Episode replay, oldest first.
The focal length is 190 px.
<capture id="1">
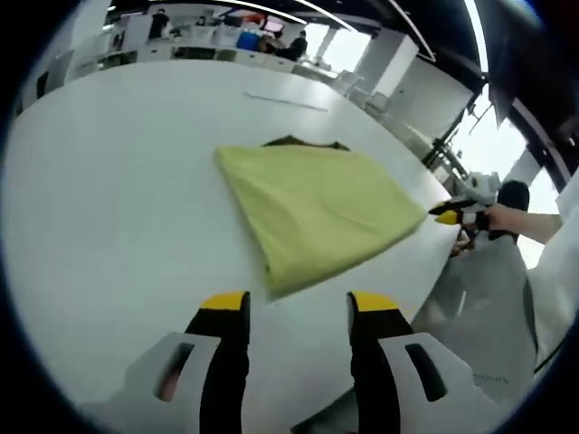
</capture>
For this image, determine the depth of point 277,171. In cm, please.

approx. 24.2 cm

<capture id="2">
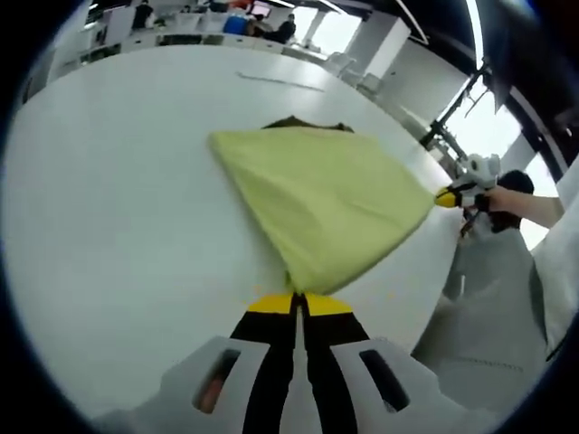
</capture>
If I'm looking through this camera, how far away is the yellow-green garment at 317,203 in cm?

approx. 17.8 cm

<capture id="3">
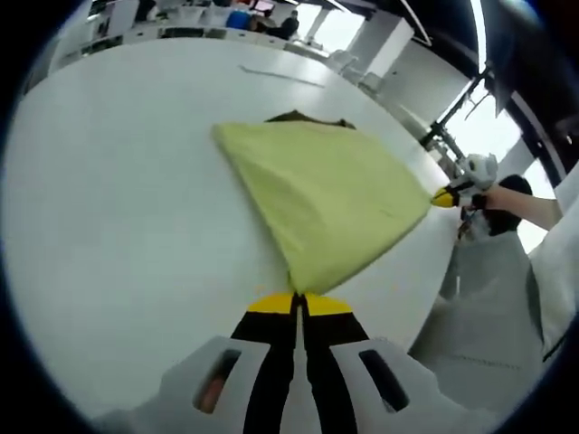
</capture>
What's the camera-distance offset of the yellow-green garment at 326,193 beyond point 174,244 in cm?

approx. 7.7 cm

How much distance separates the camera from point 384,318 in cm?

approx. 14.4 cm

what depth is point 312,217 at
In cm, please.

approx. 15.6 cm

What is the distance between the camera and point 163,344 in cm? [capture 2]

approx. 7.3 cm

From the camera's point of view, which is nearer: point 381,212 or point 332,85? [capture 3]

point 381,212

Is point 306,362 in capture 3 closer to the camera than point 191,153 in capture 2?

yes

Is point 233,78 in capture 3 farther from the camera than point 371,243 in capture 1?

yes

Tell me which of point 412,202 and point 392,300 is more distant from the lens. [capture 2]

point 412,202

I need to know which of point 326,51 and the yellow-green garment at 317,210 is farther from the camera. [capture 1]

point 326,51

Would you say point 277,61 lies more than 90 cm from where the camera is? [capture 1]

yes

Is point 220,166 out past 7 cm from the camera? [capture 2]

yes

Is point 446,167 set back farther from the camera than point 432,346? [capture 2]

yes

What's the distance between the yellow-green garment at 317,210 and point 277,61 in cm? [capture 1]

approx. 251.1 cm

